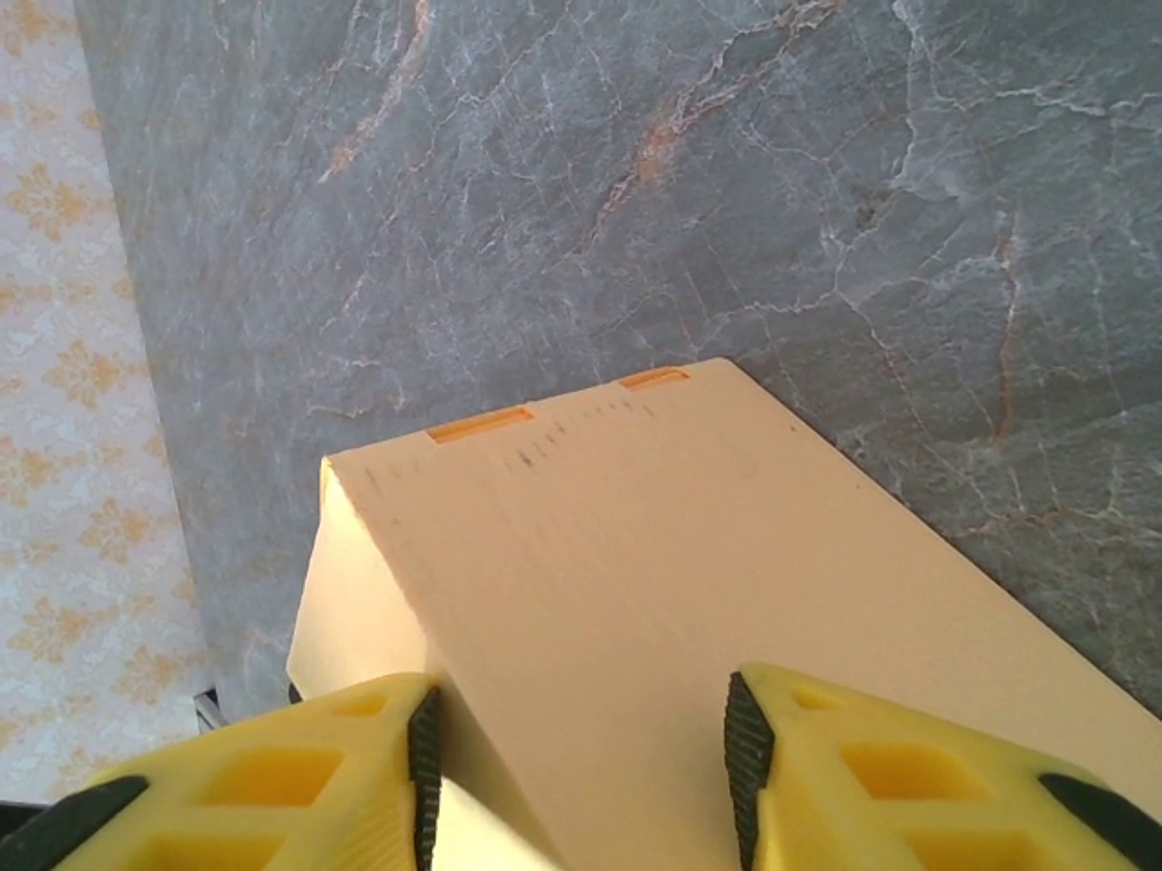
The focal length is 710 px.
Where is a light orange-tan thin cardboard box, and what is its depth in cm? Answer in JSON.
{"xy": [583, 554], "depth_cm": 11.0}
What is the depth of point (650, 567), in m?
0.112
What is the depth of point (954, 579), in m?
0.132
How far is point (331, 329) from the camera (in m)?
0.320
